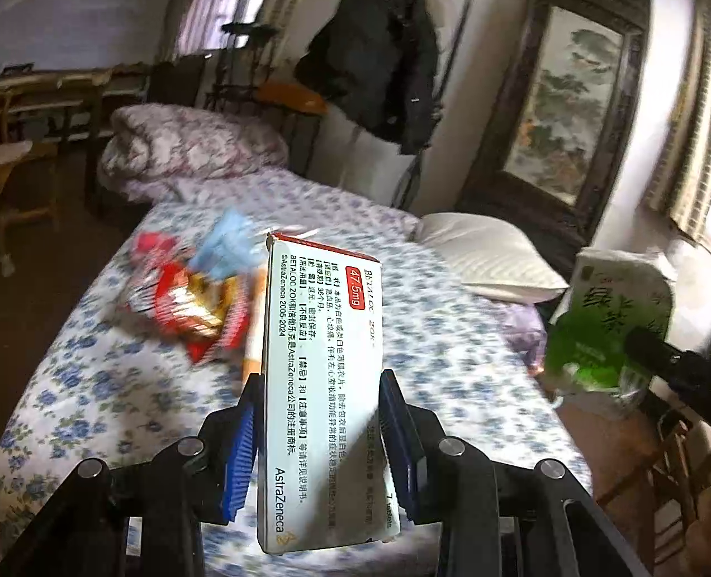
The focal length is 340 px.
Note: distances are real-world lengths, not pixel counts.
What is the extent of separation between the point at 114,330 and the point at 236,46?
8.053ft

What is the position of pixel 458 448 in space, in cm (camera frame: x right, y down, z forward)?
(2.6, 3.8, 7.4)

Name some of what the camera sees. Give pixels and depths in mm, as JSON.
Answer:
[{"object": "white medicine box", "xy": [321, 385], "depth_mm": 102}, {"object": "green tea carton", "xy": [606, 322], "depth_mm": 172}, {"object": "floral-covered worktop", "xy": [58, 385], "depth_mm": 169}]

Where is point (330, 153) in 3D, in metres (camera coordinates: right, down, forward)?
(-0.127, -0.750, 1.806)

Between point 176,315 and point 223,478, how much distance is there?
0.187m

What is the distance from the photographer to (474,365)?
1.157ft

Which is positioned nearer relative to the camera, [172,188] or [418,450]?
[418,450]

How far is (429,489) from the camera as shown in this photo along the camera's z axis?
0.068 meters

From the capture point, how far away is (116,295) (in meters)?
0.270

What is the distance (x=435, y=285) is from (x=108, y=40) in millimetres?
3479

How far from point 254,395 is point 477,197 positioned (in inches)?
56.22

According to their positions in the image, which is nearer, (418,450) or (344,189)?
(418,450)

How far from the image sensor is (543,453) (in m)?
0.265

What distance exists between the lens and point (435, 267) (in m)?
0.564

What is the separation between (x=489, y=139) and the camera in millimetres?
1269

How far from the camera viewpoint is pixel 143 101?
2.608 m

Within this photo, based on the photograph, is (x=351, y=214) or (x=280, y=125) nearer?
(x=351, y=214)

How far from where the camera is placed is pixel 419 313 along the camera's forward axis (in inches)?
16.25
